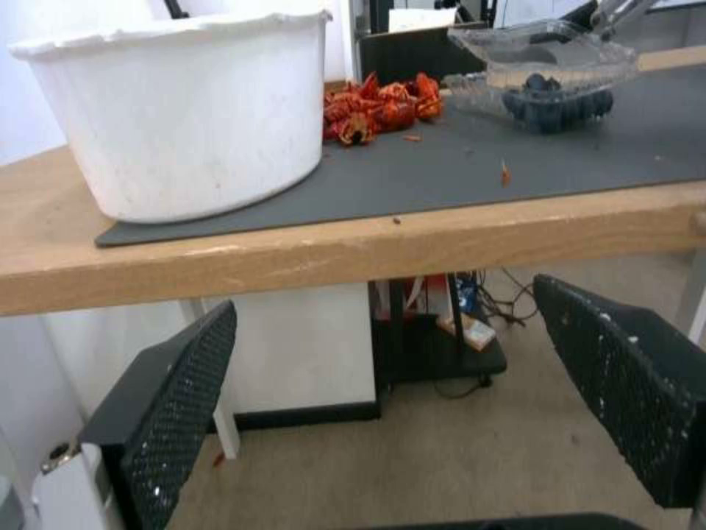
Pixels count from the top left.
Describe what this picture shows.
Two black gripper fingers are in front of a wooden-edged table that holds a large white tub, a pile of red crayfish-like pieces and an open clear plastic container with dark round items on a grey mat.
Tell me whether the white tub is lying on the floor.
No, it's on the table.
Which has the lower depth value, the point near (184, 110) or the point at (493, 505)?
the point near (184, 110)
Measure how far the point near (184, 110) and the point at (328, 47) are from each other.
60.4 cm
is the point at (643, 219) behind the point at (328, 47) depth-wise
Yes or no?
no
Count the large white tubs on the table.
There is one large white tub on the table.
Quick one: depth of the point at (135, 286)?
22.5 cm
